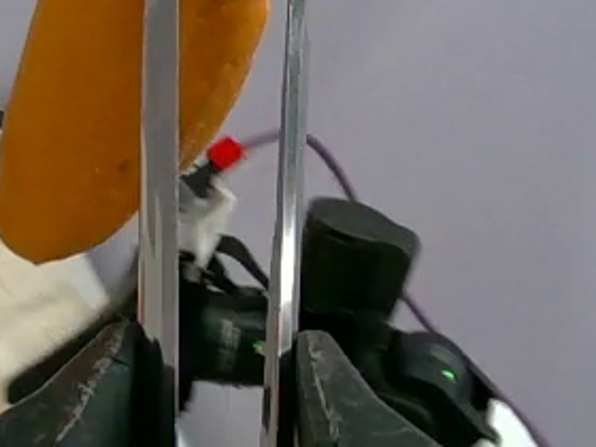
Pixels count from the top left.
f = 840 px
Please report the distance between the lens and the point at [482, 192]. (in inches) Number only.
34.4
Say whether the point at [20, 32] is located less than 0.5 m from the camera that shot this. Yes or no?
No
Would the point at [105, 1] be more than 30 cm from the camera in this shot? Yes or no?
No
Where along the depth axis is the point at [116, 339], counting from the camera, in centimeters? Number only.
13.4
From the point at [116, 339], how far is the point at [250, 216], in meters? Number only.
0.841
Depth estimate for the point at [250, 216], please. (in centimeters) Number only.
97.5
